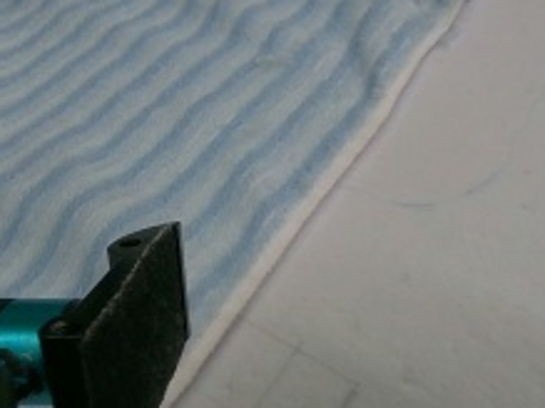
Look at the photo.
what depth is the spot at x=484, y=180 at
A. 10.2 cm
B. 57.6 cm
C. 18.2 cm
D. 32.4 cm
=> C.
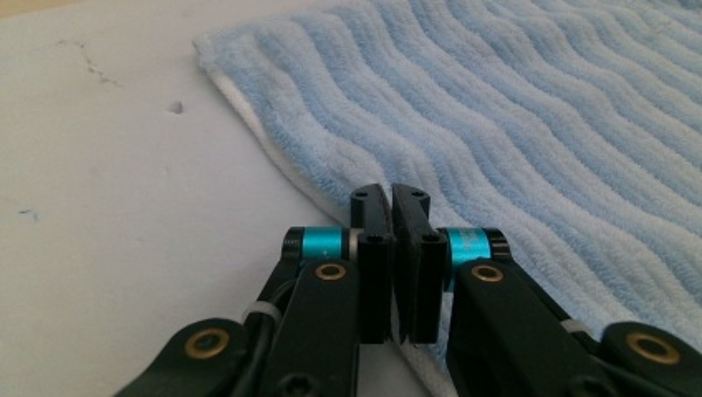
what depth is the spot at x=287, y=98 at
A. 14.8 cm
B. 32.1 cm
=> A.
